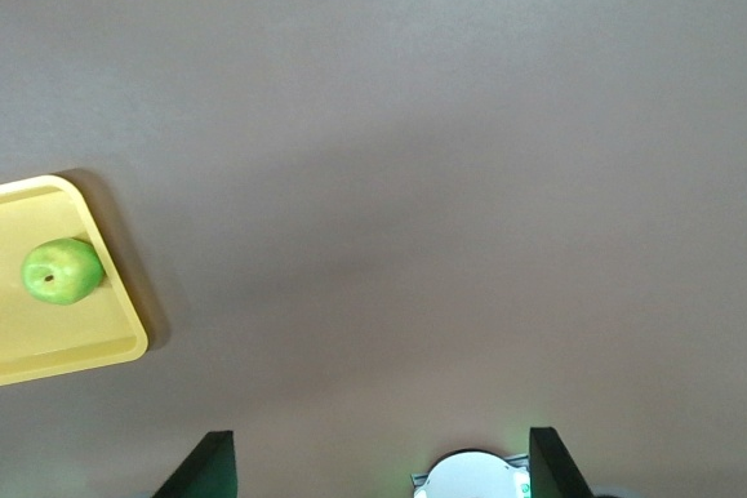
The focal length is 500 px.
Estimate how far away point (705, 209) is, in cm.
62.2
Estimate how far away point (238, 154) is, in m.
0.606
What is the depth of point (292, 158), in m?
0.607
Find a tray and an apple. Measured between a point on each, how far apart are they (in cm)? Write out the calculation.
Tray: at (47, 338), depth ≈ 70.5 cm
Apple: at (61, 270), depth ≈ 59.5 cm
Difference across the image ≈ 14.1 cm
Depth difference = 70.5 − 59.5 = 11.0 cm
Straight-line distance = √(difference across the image² + depth difference²) = √(14.1² + 11.0²) = 17.9 cm
